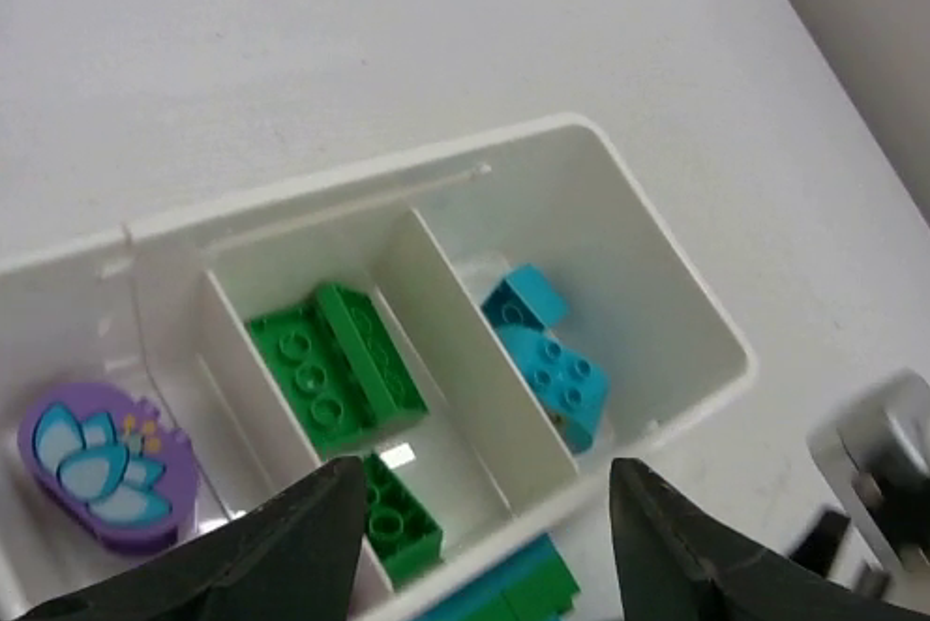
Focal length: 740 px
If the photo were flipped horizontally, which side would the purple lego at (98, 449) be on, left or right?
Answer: Right.
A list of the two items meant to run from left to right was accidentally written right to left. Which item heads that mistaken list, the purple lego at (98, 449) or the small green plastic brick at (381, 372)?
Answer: The small green plastic brick.
